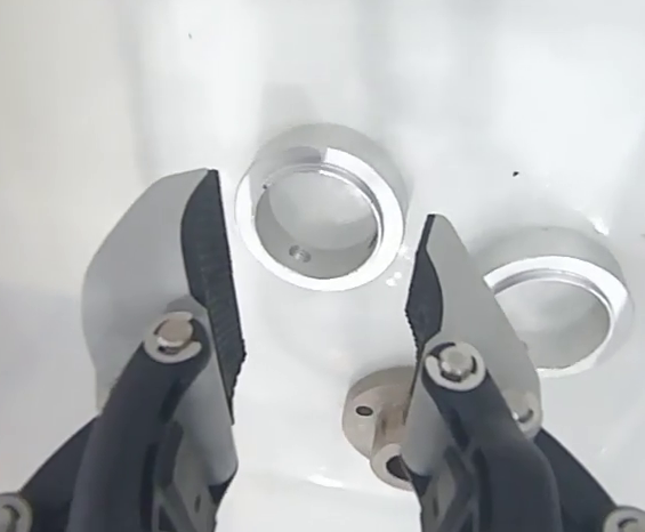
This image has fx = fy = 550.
1. What's the distance to the point at 305,228 from the camera position, in m? Answer in a sentence.
The distance between the camera and the point at 305,228 comes out to 0.176 metres.
2. What's the distance to the point at 73,338 from the camera position, in m? Answer in a sentence.
The distance between the camera and the point at 73,338 comes out to 0.236 metres.
3. What's the distance to the point at 122,145 from the camera position, in m? Answer in a sentence.
The distance between the camera and the point at 122,145 comes out to 0.171 metres.
4. What's the distance to the point at 378,339 from the camera position, in m? Answer in a sentence.
The distance between the camera and the point at 378,339 comes out to 0.200 metres.
5. What's the distance to the point at 454,368 from the camera position, in m? Answer in a sentence.
The distance between the camera and the point at 454,368 comes out to 0.090 metres.
6. What's the distance to the point at 517,86 from the camera position, in m? Answer in a sentence.
The distance between the camera and the point at 517,86 comes out to 0.137 metres.
7. What's the distance to the point at 188,87 from the camera position, in m? Answer in a sentence.
The point at 188,87 appears at a camera distance of 0.155 metres.
